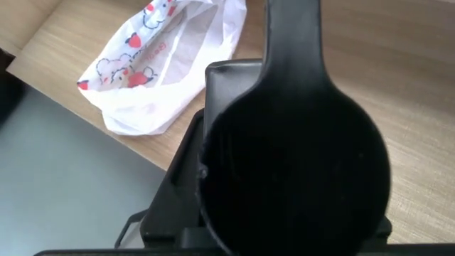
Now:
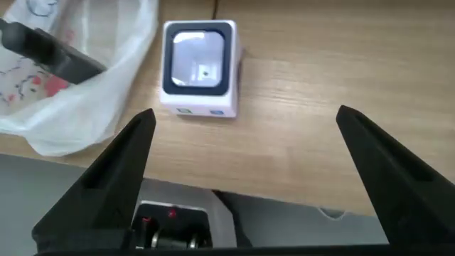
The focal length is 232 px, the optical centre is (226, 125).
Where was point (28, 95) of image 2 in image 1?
[115, 81]
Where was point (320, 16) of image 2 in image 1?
[370, 96]
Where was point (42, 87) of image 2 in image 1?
[126, 78]
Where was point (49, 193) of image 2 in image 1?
[86, 159]
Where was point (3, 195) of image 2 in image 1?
[53, 147]
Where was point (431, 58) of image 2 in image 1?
out of view
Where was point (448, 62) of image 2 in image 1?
out of view
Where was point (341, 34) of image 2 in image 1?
[384, 118]
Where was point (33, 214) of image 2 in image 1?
[66, 171]
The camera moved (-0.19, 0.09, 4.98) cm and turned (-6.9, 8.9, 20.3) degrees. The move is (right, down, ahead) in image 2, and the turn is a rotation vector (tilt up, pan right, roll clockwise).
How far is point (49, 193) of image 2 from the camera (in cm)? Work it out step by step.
In image 1: (86, 159)
Lens distortion: small
Without the rotation = (86, 159) rotated by (6.9, -8.9, -20.3) degrees = (55, 190)
Parallax in x = 55 - 49 = 6 px, too small to triangulate
Depth ≈ 113.6 cm
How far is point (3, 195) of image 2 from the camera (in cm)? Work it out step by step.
In image 1: (53, 147)
Lens distortion: small
Without the rotation = (53, 147) rotated by (6.9, -8.9, -20.3) degrees = (11, 193)
Parallax in x = 11 - 3 = 8 px, too small to triangulate
Depth ≈ 116.2 cm
